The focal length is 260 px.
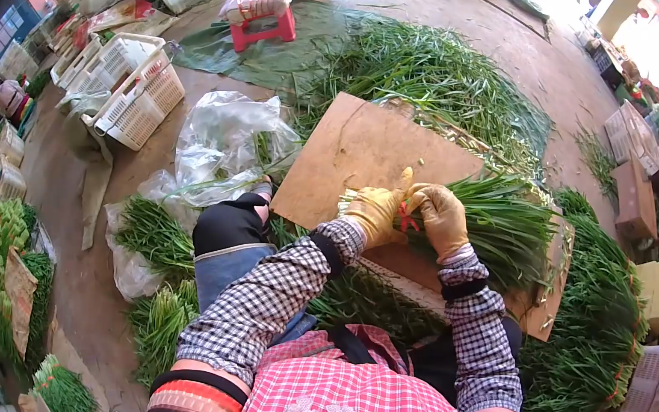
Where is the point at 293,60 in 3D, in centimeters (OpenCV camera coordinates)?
(-18.4, -74.7, 119.3)

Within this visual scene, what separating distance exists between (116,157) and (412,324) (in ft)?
5.254

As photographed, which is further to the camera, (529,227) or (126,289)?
(126,289)

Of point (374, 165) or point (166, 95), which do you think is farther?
point (166, 95)

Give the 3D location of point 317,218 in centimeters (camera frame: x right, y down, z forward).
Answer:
(-2.5, 2.4, 51.9)

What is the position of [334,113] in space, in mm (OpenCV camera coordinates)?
(12, -218, 594)

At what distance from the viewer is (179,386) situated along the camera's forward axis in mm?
158

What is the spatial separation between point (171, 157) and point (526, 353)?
165.3cm

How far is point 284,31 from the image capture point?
121.9 centimetres

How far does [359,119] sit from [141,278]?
0.950 metres

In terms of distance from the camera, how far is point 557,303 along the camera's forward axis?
0.464 m

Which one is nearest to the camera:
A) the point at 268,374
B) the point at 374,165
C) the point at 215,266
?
the point at 268,374

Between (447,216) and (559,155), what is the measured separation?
1476mm

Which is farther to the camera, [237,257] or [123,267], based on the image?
[123,267]

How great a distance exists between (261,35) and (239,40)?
0.126 m

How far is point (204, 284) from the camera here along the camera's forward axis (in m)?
0.409

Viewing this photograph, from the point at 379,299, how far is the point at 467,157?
0.477 meters

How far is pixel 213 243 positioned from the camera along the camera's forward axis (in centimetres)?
42.1

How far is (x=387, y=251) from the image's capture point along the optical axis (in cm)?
49.5

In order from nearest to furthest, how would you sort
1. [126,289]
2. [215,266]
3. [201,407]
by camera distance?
[201,407] < [215,266] < [126,289]

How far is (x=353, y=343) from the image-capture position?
1.184 ft

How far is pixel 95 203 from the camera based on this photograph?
93.0 centimetres

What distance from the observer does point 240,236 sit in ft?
1.419
